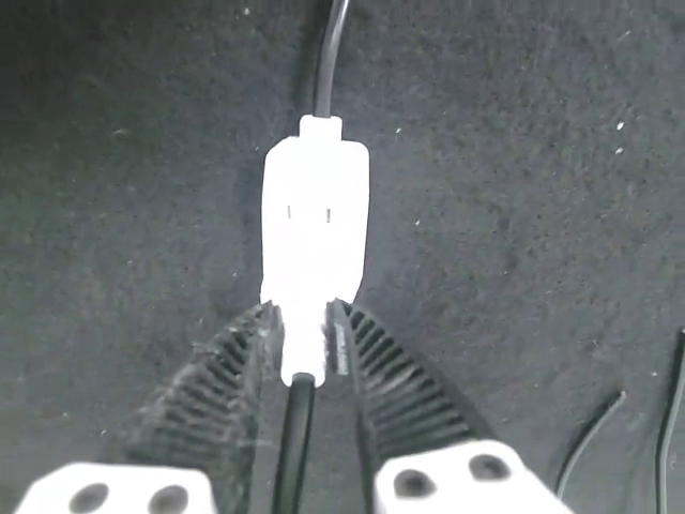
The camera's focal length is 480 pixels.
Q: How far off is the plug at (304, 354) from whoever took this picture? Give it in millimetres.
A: About 127 mm.
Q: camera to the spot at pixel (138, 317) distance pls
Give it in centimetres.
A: 15.8 cm, roughly.
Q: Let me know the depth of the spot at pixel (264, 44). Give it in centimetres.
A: Its depth is about 12.9 cm.
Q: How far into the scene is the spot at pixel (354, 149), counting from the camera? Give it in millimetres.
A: I'd estimate 141 mm.
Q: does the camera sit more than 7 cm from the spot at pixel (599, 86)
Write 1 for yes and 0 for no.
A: 1
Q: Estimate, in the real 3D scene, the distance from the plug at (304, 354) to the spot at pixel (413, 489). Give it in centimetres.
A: 5.8 cm or so.
